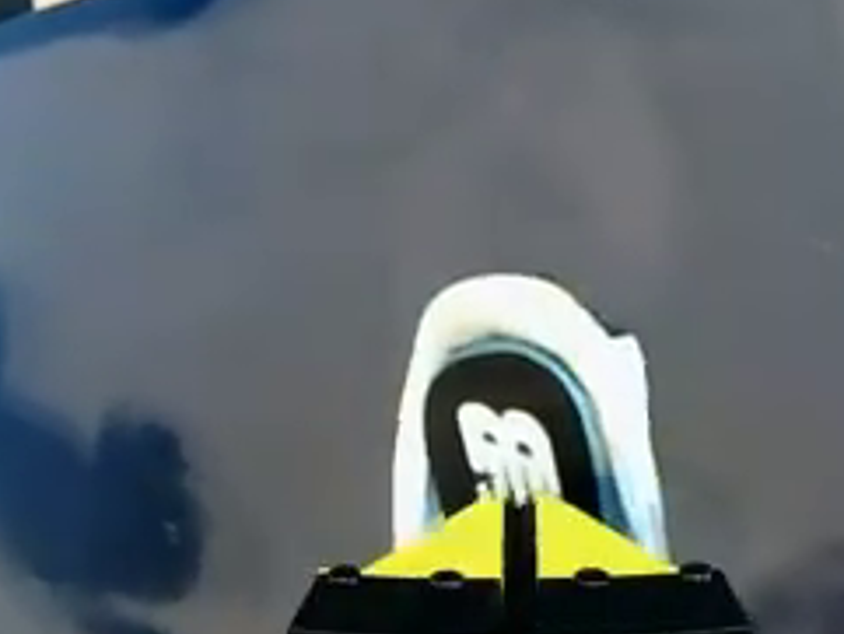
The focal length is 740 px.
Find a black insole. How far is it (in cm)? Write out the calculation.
Pixel: (478, 390)
Edge pixels: (425, 432), (593, 432)
Span in pixels = 593 − 425 = 168 px
Real span ≈ 5.8 cm
Depth = focal length × real span ÷ span in pixels = 740 × 5.8 ÷ 168 = 25.5 cm
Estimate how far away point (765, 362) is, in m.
0.32
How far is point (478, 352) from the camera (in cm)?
23.9
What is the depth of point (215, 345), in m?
0.37
